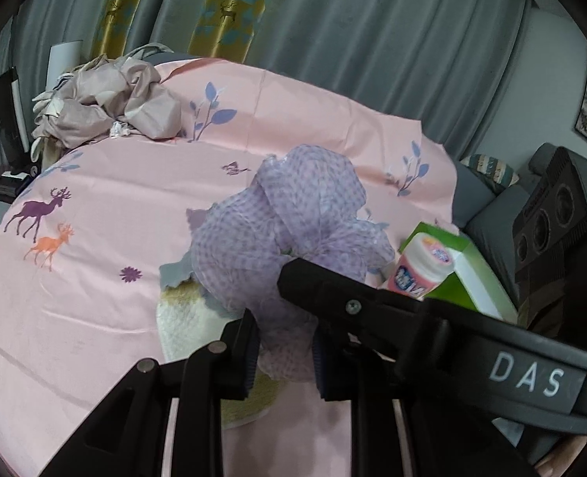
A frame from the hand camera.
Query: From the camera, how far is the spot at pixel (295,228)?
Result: About 103mm.
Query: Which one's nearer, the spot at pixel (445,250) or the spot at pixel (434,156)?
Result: The spot at pixel (445,250).
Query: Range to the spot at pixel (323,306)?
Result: About 76mm.
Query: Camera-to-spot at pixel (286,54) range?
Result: About 758mm.
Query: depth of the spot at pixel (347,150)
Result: About 594mm.
